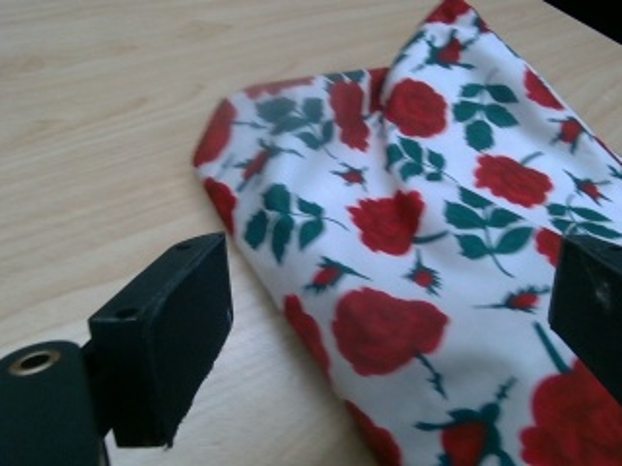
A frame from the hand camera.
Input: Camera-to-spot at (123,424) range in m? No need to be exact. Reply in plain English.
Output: The spot at (123,424) appears at a camera distance of 0.07 m.
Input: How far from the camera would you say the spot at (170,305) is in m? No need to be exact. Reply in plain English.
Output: The spot at (170,305) sits 0.07 m from the camera.
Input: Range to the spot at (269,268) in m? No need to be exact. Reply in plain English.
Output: The spot at (269,268) appears at a camera distance of 0.15 m.
